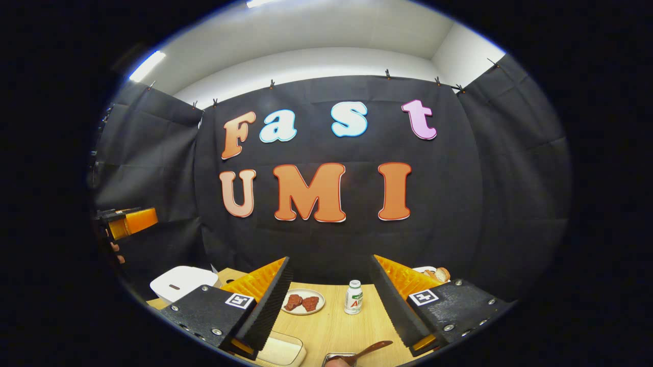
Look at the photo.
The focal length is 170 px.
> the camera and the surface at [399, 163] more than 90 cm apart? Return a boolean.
false
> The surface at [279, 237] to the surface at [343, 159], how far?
roughly 56.6 cm
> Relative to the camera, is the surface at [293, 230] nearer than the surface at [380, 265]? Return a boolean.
false
